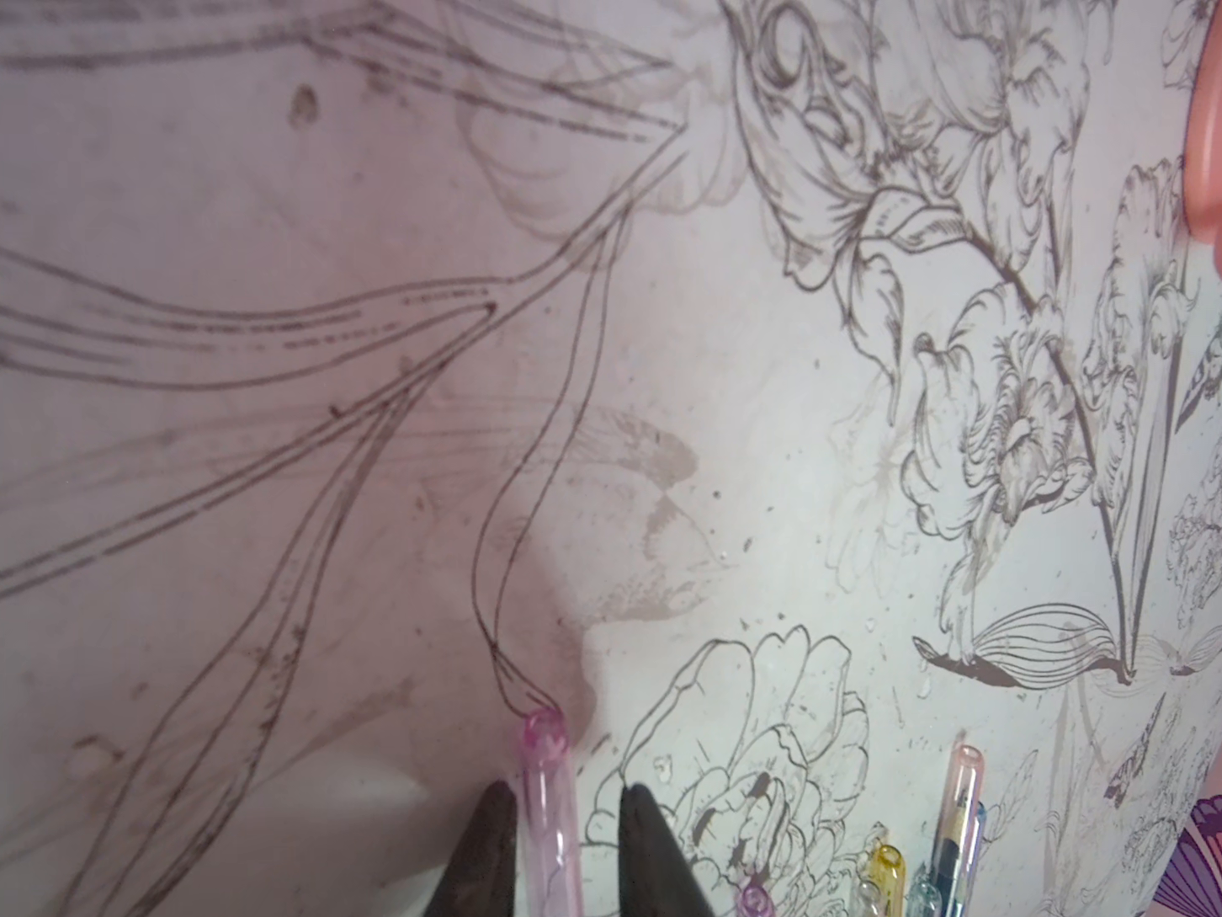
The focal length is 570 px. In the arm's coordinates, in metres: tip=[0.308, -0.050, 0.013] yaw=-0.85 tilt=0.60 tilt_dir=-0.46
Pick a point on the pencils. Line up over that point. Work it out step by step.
Pencils: at (944, 874)
Spot straight below the gripper: (554, 793)
Offset right in the image ≈ 0.163 m
Offset up in the image ≈ -0.106 m
Image right, in the arm's axes = (cos(yaw), sin(yaw)) = (cos(-0.85), sin(-0.85)) = (0.660, -0.751)
Image up, in the arm's axes = (-sin(yaw), cos(yaw)) = (0.751, 0.660)
Move = offset right · image right + offset up · image up = 0.163 · (0.660, -0.751) + (-0.106) · (0.751, 0.660) = (0.028, -0.192) m
Goal = tip + move = (0.308, -0.050) + (0.028, -0.192) = (0.336, -0.242) m
Length of the move = √(0.028² + (-0.192)²) = 0.194 m
Lined up before moving (within 0.02 m)? 0.194 ≥ 0.02, so no
